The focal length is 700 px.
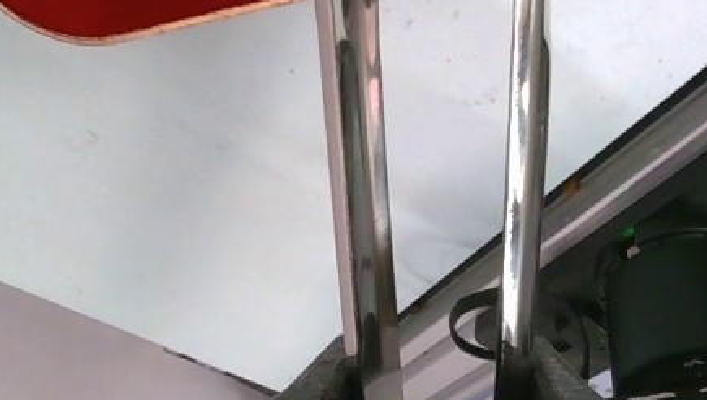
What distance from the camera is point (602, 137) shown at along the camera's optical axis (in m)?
0.24

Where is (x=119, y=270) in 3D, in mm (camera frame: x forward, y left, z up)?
(354, 111, -35)

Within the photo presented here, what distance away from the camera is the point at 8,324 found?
43.9cm

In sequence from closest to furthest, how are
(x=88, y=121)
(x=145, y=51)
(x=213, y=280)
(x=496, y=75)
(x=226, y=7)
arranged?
(x=226, y=7) → (x=496, y=75) → (x=145, y=51) → (x=88, y=121) → (x=213, y=280)

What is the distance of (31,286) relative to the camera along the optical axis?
0.38 m

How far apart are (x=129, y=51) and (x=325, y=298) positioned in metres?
0.14

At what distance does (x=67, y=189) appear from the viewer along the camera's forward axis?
31.7cm

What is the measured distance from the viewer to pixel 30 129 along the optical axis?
0.29 m

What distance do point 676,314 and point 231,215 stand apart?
186 mm

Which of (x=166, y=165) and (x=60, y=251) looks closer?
(x=166, y=165)

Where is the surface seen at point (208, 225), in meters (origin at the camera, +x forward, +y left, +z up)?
(0.319, 0.062, -0.012)

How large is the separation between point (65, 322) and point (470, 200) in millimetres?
295

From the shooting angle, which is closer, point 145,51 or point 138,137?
point 145,51

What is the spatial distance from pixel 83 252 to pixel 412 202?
164mm

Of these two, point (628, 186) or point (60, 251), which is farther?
point (60, 251)

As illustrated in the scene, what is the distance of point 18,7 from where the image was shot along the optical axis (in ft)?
0.75

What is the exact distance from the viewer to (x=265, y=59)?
250 mm

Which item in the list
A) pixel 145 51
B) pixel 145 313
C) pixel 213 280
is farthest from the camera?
pixel 145 313

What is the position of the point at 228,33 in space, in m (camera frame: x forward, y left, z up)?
(0.246, 0.040, 0.055)

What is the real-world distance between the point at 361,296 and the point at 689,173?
0.574ft

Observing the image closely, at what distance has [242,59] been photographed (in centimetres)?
25.2

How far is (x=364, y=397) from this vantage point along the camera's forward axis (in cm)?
12.1

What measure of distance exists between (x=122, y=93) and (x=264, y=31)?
6.5 cm
